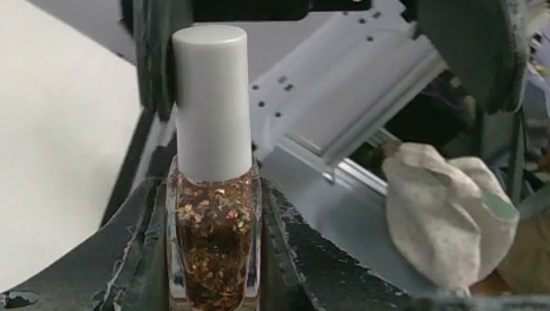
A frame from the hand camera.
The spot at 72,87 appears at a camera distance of 66.7 cm.
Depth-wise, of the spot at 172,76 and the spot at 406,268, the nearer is the spot at 172,76.
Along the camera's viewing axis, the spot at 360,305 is 7.5 cm out.
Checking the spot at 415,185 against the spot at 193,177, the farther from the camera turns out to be the spot at 415,185.
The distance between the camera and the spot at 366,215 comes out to 92.3 cm.
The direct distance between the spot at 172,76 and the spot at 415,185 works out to 81.7 cm.
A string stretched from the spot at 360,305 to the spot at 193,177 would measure 6.1 cm.
